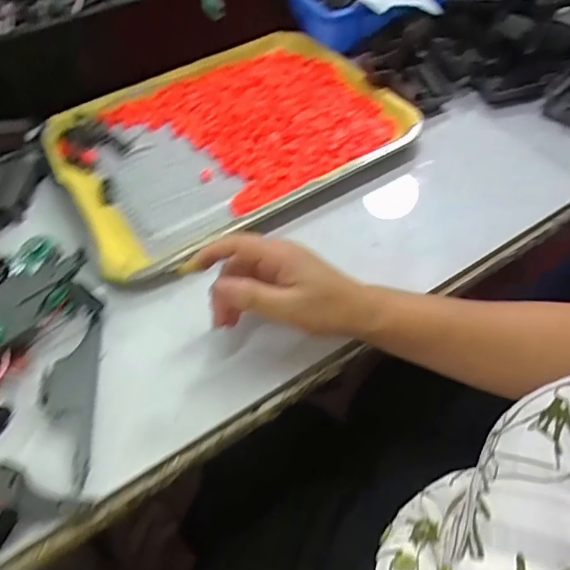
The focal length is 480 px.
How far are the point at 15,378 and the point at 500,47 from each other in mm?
596

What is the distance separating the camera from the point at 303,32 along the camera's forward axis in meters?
0.60

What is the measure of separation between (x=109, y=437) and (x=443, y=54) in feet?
1.73

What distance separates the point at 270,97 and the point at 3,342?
0.35 meters

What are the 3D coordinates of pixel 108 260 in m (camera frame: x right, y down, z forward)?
(-0.155, -0.021, 0.425)

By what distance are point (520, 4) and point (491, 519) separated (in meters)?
0.59

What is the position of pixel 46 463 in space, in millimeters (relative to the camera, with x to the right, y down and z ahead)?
(-165, 123, 335)

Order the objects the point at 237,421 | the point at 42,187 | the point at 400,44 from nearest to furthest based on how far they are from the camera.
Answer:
the point at 237,421 → the point at 42,187 → the point at 400,44

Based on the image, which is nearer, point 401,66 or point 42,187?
point 42,187

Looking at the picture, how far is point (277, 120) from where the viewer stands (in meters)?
0.50

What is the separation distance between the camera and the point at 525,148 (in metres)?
0.50

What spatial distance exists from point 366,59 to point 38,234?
1.277 ft

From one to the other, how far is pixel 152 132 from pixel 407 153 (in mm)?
272

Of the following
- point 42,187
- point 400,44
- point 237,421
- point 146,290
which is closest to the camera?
point 237,421

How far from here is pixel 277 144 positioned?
48.5cm

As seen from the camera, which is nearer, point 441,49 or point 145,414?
point 145,414

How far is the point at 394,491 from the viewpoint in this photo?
1.983 ft

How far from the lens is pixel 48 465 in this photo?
0.33 meters

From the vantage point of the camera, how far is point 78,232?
444mm

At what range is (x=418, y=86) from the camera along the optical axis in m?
0.55

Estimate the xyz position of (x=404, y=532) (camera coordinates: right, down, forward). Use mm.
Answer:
(70, 146, 285)

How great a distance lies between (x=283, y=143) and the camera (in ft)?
1.59
